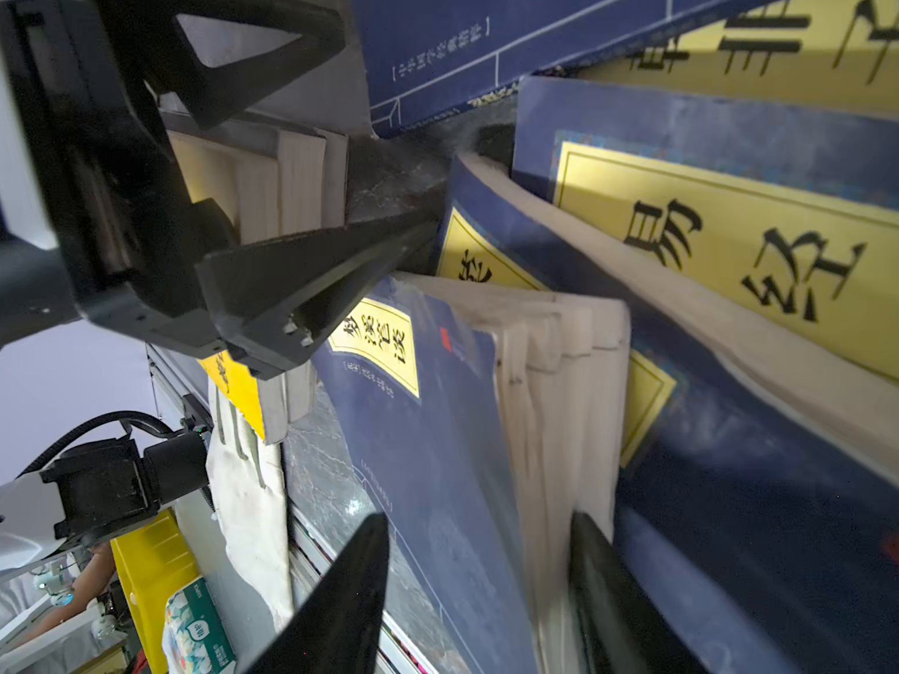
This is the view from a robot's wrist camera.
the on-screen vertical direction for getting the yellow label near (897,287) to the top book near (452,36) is up
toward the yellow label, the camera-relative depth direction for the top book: closer
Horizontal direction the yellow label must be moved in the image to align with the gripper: left.
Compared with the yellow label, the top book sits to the left in the photo.
